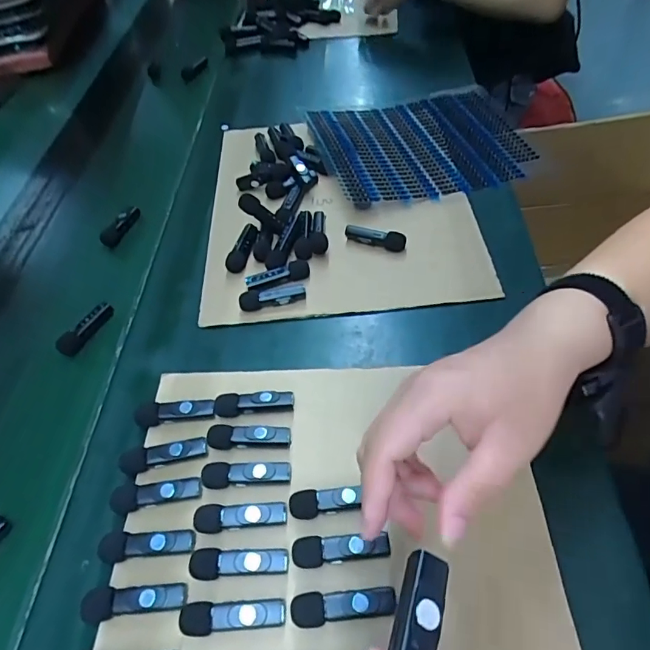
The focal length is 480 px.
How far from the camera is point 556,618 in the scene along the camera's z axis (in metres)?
0.287

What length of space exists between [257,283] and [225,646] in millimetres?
295

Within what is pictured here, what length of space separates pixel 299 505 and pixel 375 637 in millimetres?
92

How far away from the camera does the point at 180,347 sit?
44.5 centimetres

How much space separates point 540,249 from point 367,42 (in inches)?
19.49

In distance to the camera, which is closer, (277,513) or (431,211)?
(277,513)

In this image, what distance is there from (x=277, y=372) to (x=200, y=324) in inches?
3.83

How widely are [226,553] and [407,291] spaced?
0.282 meters

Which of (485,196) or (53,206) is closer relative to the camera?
(485,196)

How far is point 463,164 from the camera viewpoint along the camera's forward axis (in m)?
0.573

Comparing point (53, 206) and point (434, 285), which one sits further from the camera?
point (53, 206)

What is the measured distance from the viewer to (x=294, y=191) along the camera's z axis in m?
0.564

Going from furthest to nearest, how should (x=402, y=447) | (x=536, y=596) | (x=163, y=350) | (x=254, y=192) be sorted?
1. (x=254, y=192)
2. (x=163, y=350)
3. (x=536, y=596)
4. (x=402, y=447)

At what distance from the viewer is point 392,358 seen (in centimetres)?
41.9

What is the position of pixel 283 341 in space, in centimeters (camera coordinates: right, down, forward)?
(-3.8, 1.5, 44.5)

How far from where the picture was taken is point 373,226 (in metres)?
0.514

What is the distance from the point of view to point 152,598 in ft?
0.996

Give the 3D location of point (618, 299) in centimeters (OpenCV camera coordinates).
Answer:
(17.3, -1.5, 28.0)

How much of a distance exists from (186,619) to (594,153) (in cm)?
82.5

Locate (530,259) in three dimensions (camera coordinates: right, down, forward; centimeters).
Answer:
(20.4, -6.5, 47.1)

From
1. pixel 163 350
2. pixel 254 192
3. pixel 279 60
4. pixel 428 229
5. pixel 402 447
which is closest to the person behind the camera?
pixel 402 447

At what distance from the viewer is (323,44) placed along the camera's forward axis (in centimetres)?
82.4

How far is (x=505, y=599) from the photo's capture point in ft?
0.968
